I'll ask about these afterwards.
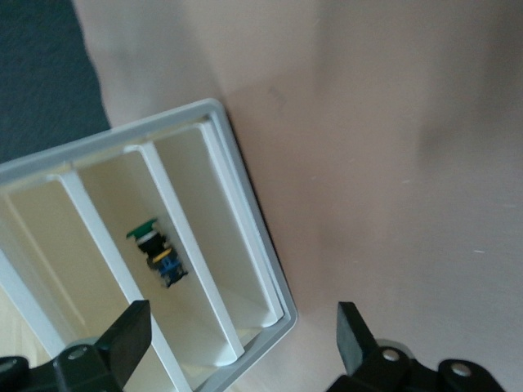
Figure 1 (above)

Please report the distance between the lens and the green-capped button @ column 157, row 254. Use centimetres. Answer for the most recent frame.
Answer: 37.1 centimetres
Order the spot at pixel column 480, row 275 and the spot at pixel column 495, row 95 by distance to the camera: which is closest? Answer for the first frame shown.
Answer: the spot at pixel column 495, row 95
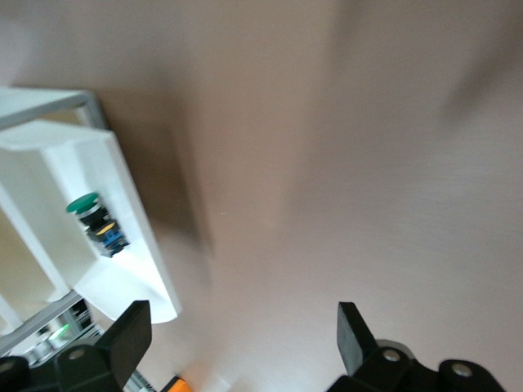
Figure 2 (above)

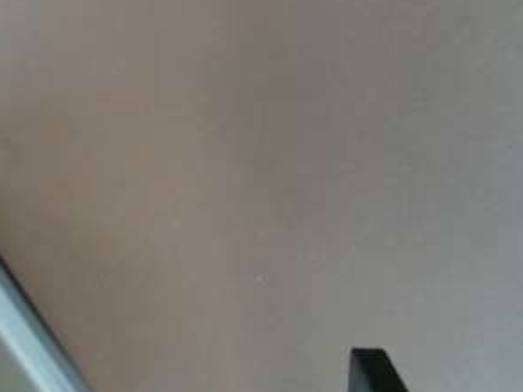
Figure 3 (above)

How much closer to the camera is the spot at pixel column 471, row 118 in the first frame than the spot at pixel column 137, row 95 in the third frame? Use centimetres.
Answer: 21.3 centimetres
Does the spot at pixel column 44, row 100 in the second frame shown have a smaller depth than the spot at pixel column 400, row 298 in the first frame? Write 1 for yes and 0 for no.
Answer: 0
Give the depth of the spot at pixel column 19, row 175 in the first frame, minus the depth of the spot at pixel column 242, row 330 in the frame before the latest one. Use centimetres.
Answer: -29.0 centimetres
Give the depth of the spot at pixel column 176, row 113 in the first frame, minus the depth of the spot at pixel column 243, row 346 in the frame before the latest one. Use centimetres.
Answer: -24.8 centimetres
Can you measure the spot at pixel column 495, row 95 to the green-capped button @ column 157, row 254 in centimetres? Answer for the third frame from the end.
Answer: 34.3 centimetres
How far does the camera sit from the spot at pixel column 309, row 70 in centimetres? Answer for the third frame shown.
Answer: 33.1 centimetres
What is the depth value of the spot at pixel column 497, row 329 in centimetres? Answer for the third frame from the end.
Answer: 20.1 centimetres
